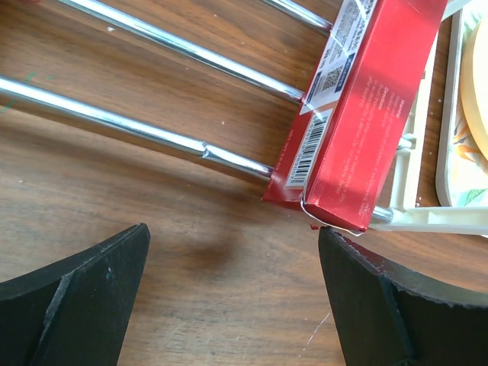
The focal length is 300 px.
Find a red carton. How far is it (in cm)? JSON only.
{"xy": [338, 152], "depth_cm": 14.0}
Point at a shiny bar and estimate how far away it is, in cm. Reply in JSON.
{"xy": [16, 91], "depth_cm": 14.3}
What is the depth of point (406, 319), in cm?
6.9
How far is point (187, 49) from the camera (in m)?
0.17
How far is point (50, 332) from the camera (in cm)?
7.5
